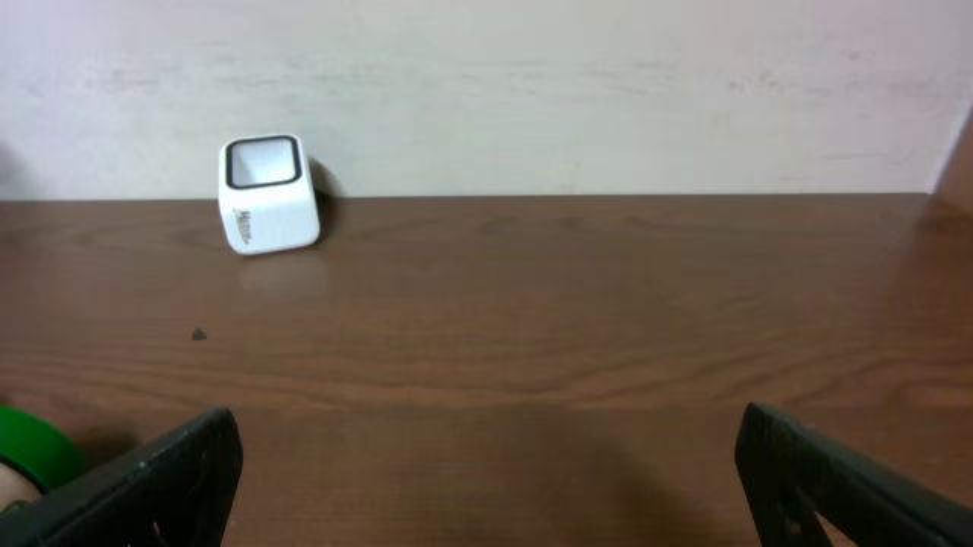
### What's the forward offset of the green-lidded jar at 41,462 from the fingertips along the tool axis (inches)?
~4.0 in

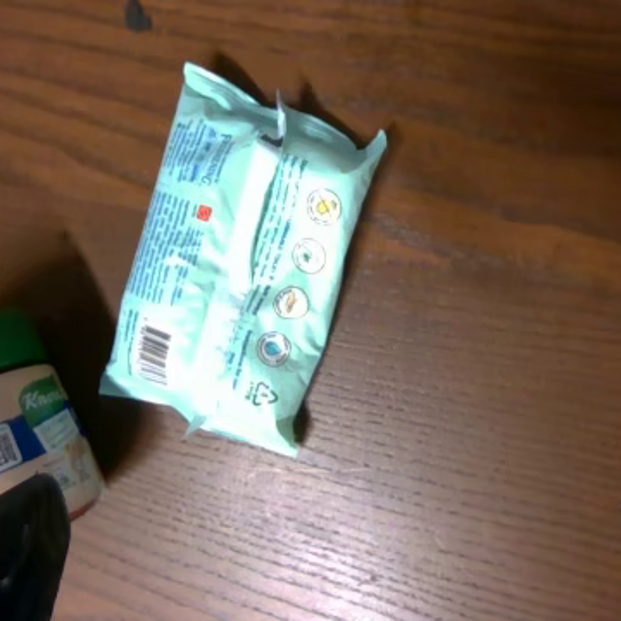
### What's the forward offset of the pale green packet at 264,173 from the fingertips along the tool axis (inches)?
~4.9 in

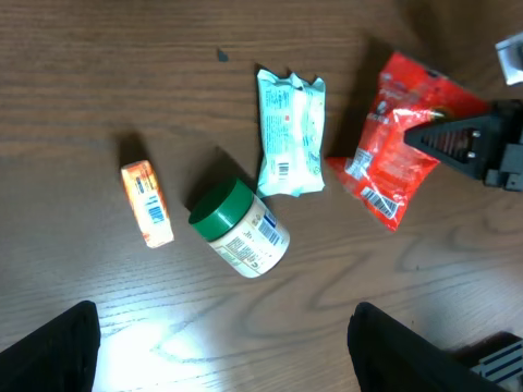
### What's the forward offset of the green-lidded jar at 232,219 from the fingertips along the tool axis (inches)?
~8.1 in

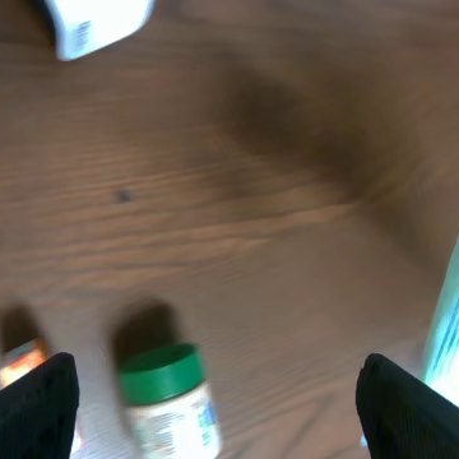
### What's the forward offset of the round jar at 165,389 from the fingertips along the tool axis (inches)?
~5.8 in

